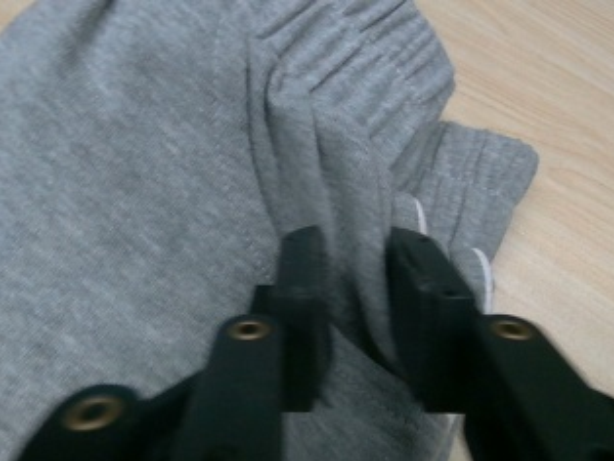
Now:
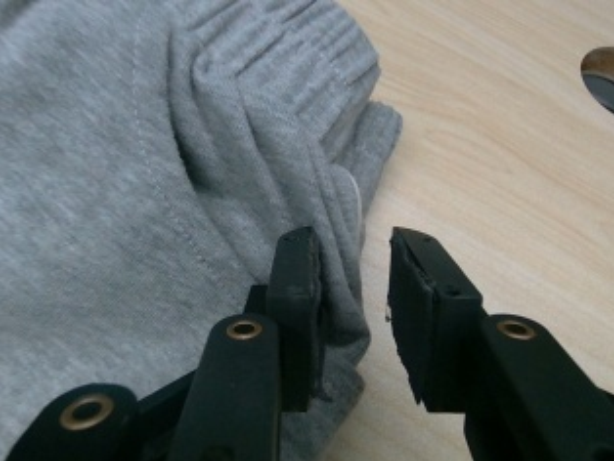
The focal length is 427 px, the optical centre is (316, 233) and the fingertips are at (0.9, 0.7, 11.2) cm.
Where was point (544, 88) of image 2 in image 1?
out of view
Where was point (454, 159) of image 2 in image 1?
[580, 202]
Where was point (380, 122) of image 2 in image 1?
[519, 163]
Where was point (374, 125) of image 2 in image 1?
[513, 168]
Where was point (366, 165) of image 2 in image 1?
[501, 211]
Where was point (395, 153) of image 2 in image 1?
[525, 195]
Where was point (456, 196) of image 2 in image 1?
[583, 244]
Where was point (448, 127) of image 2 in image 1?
[574, 166]
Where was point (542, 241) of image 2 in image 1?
out of view
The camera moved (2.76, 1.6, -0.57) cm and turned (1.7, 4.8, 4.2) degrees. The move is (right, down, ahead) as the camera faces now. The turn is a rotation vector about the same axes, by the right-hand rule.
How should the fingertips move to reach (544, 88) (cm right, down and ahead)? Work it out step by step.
Same point in image 1: out of view, so can't triangulate
Depth ≈ 19.2 cm
Right of the camera ≈ 10.4 cm
Down from the camera ≈ -6.6 cm
Offset = (right, down, depth) - fingertips = (10.4, -6.6, 19.2) - (0.9, 0.7, 11.2) = (9.5, -7.3, 8.0) cm
Would the fingertips close on that exact spot? no
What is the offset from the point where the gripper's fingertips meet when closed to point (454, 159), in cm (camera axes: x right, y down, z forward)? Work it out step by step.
Same point in image 1: (580, 202)
Lens distortion: small
Corrected for the turn = (580, 202) rotated by (-1.7, -4.8, -4.2) degrees = (530, 199)
Shift in x = 530 - 454 = 76 px
Pixels from centre = 530 - 316 = 214 px
Depth = (focal length × move right - pixels from centre × move ahead) / shift = (427 × 2.76 - 214 × (-0.57)) / 76 = (1178.52 - (-121.98)) / 76 = 1300.5 / 76 = 17.1 cm
Right of the camera = (x - centre x) × depth / focal length = (454 - 316) × 17.1 / 427 = 5.5 cm
Down from the camera = (y - centre y) × depth / focal length = (159 - 233) × 17.1 / 427 = -3.0 cm
Offset = (right, down, depth) - fingertips = (5.5, -3.0, 17.1) - (0.9, 0.7, 11.2) = (4.6, -3.7, 5.9) cm
Would the fingertips close on that exact spot? no
